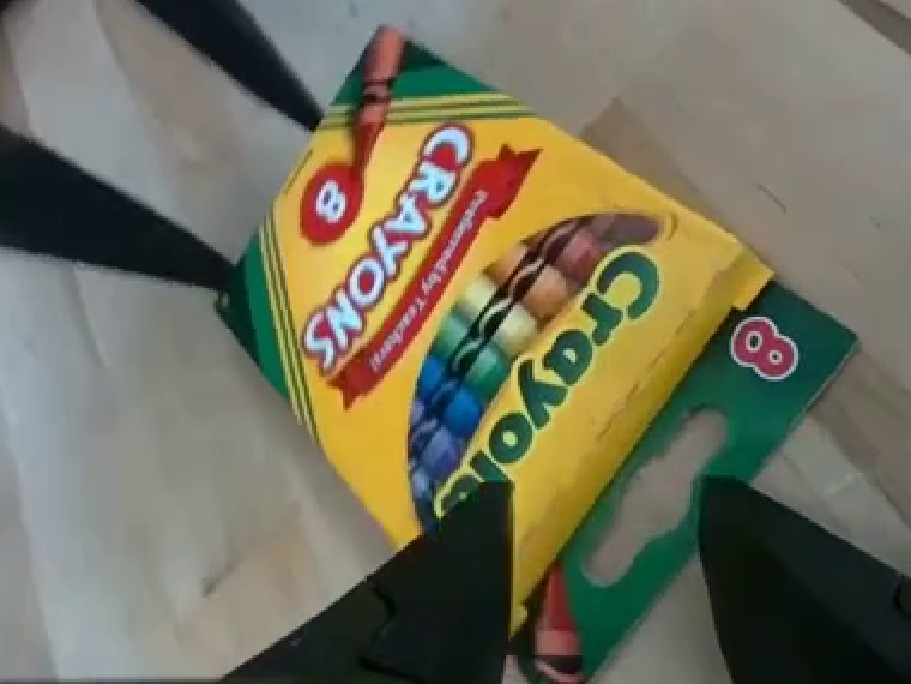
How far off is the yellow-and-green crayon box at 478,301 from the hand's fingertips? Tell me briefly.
Approximately 4.1cm.

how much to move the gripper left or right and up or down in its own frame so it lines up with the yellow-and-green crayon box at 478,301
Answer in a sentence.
Shift 2.2cm left and 2.7cm up.

